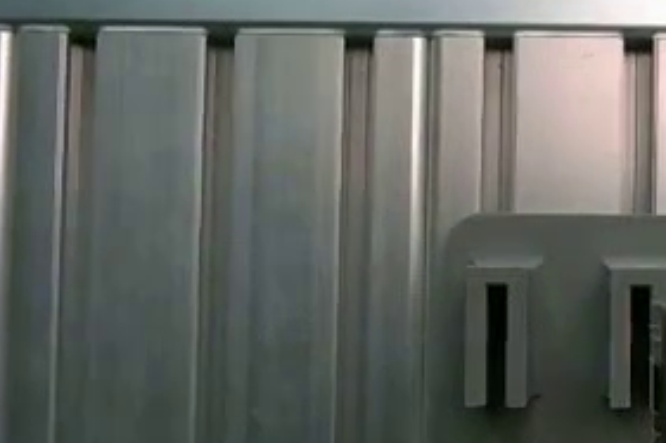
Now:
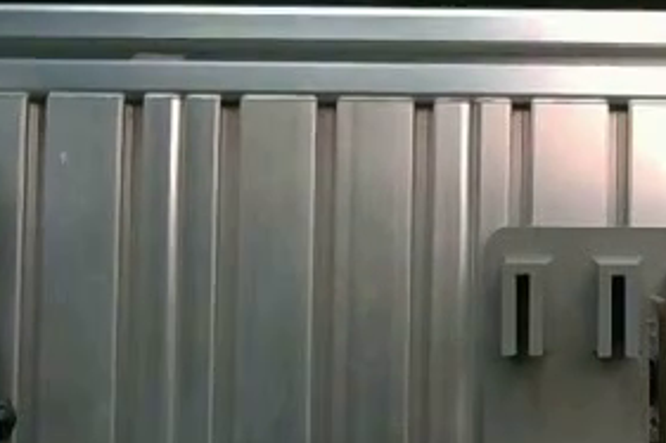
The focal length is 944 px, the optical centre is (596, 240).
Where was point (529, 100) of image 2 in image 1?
[510, 34]
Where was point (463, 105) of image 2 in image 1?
[415, 41]
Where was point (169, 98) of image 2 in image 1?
out of view
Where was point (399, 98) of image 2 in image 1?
[323, 31]
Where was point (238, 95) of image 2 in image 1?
[93, 28]
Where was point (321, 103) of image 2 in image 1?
[212, 38]
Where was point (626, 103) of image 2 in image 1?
[650, 38]
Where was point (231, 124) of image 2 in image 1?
[83, 69]
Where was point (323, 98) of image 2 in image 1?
[215, 31]
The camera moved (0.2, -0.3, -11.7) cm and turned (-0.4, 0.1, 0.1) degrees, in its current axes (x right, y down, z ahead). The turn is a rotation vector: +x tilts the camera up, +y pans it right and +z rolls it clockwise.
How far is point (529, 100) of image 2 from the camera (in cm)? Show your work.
Same point in image 1: (510, 34)
Lens distortion: small
With the camera's turn undone = (510, 34) rotated by (0.4, -0.1, -0.1) degrees = (508, 27)
Disparity in y = 27 - 100 = -73 px
Pixels from centre = 27 - 240 = -213 px
Depth = (focal length · move down - pixels from centre · move ahead) / disparity = (944 · (-0.3) - (-213) · (-11.7)) / (-73) = (-283.2 - 2492.1) / (-73) = -2775.3 / (-73) = 38.0 cm
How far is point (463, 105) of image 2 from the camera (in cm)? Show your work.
Same point in image 1: (415, 41)
Lens distortion: small
With the camera's turn undone = (415, 41) rotated by (0.4, -0.1, -0.1) degrees = (413, 34)
Disparity in y = 34 - 105 = -71 px
Pixels from centre = 34 - 240 = -206 px
Depth = (focal length · move down - pixels from centre · move ahead) / disparity = (944 · (-0.3) - (-206) · (-11.7)) / (-71) = (-283.2 - 2410.2) / (-71) = -2693.4 / (-71) = 37.9 cm
